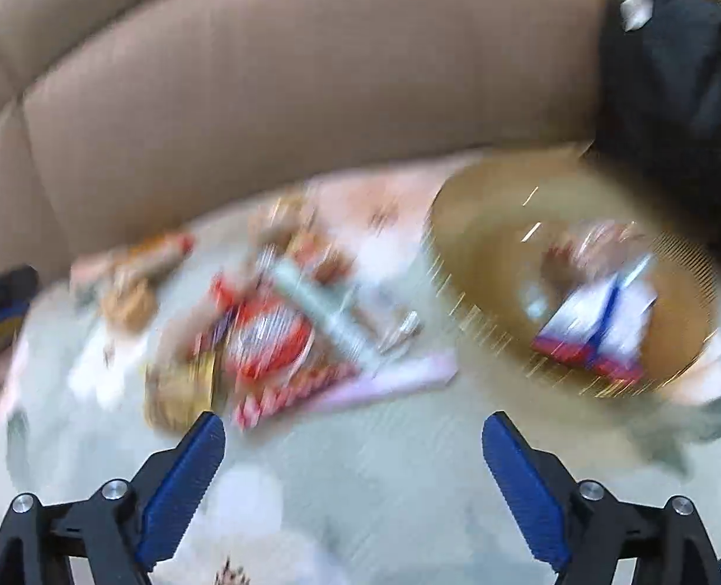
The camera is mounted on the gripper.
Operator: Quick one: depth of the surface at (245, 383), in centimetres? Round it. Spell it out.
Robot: twenty-seven centimetres
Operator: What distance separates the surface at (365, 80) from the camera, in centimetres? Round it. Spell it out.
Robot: thirty-eight centimetres
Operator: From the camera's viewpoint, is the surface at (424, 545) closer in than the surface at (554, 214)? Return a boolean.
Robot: true
